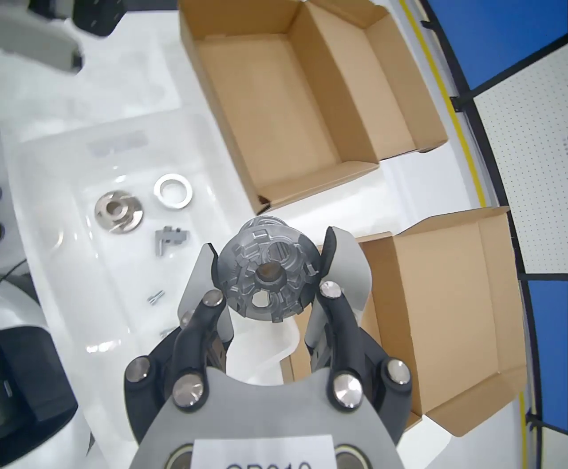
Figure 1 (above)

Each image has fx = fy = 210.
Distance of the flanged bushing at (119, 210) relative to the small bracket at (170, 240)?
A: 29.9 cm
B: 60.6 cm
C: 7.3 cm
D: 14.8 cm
C: 7.3 cm
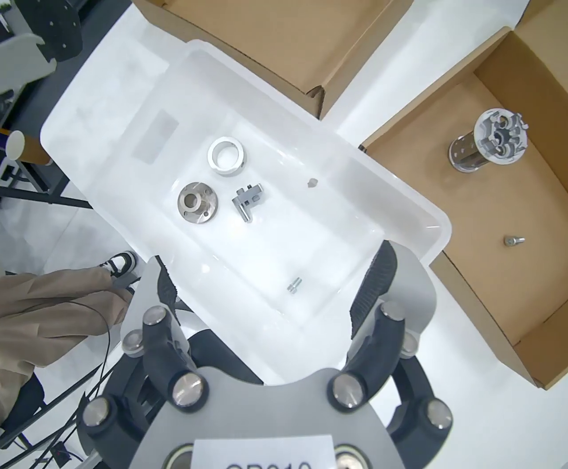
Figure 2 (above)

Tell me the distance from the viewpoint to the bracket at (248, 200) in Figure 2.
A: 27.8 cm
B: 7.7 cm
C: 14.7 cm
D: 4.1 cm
A: 27.8 cm
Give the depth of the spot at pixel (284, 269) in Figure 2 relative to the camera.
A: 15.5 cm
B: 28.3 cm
B: 28.3 cm
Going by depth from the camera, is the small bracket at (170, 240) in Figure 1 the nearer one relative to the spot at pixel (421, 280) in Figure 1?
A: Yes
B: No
A: Yes
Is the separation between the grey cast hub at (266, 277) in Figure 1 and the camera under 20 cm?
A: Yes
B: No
A: Yes
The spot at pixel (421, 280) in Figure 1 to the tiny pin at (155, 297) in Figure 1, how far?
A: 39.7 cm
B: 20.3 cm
A: 39.7 cm
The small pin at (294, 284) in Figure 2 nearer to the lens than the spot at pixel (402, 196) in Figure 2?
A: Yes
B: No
B: No
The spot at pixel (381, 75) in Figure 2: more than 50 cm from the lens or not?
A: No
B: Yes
A: No
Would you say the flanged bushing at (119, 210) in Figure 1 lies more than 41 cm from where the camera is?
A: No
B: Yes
A: No
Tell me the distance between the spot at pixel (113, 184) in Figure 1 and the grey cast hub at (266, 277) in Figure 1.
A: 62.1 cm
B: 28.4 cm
B: 28.4 cm
